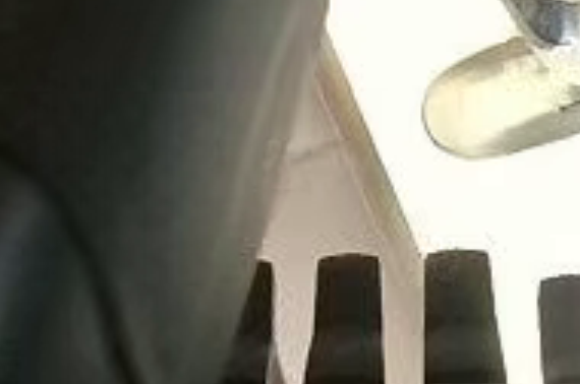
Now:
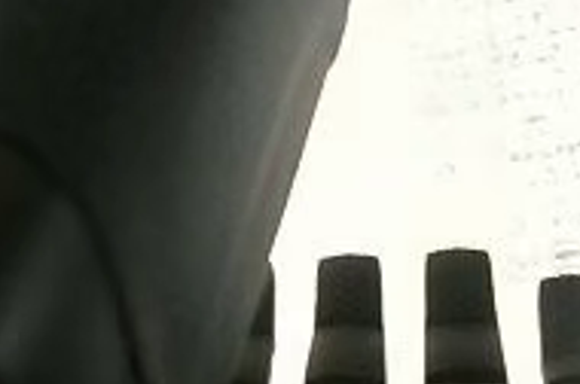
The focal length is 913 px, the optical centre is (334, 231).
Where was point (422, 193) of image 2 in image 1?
out of view
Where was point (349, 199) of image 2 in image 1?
out of view
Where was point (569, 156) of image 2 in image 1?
out of view
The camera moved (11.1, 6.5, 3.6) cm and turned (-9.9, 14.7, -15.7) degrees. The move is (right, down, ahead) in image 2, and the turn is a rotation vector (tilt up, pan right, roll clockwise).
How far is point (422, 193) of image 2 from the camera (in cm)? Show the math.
In image 1: out of view, so can't triangulate
Depth ≈ 64.3 cm
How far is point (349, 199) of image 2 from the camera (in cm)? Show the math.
In image 1: out of view, so can't triangulate
Depth ≈ 64.5 cm
